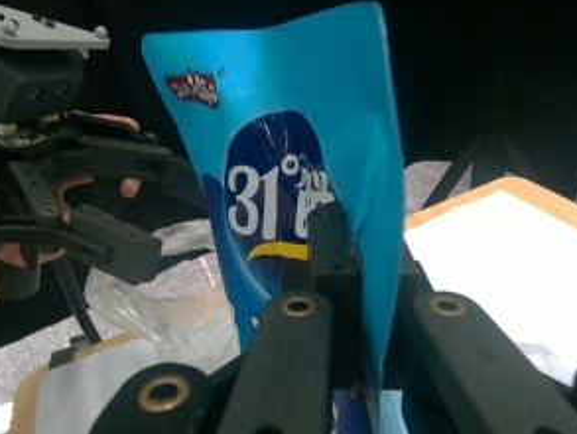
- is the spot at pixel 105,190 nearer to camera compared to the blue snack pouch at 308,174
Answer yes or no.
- no
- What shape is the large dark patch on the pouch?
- The large dark patch is oval.
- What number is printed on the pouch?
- 31
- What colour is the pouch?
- Bright blue
